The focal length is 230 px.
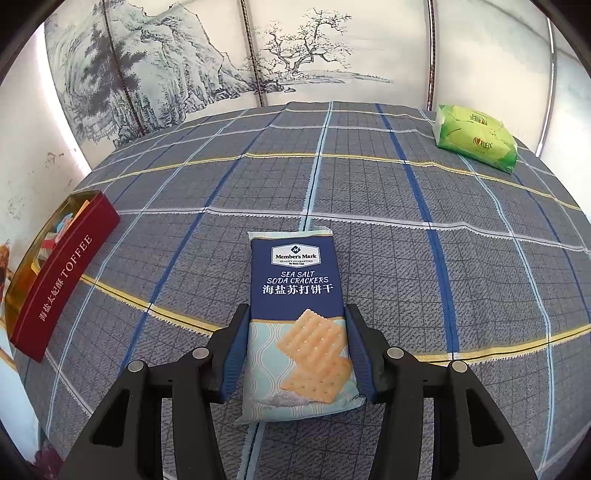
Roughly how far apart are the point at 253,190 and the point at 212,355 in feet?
0.585

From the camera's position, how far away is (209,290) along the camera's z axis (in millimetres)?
151

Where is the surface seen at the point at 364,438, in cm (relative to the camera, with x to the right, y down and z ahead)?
(3.4, 9.4, 8.1)

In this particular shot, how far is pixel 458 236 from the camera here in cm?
15.5

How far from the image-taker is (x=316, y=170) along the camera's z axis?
9.26 inches

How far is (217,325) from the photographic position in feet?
0.437

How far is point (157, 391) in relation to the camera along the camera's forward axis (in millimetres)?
60

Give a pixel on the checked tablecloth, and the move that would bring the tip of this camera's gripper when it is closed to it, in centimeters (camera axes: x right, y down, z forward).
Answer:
(443, 240), offset (11.6, -4.4, 2.5)

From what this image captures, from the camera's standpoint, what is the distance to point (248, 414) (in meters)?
0.085

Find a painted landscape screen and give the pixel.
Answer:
[185, 67]

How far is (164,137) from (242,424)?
0.622 metres

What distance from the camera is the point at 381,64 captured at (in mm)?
419

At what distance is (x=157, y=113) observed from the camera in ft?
1.956

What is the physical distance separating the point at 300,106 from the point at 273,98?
205 mm

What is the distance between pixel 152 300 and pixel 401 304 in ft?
0.586

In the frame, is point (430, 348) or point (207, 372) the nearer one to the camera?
point (207, 372)

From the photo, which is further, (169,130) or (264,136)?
(169,130)

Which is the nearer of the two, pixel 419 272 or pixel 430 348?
pixel 430 348

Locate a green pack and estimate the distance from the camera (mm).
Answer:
[477,137], 210 mm

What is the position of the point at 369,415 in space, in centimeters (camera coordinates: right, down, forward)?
(3.7, 8.4, 8.9)
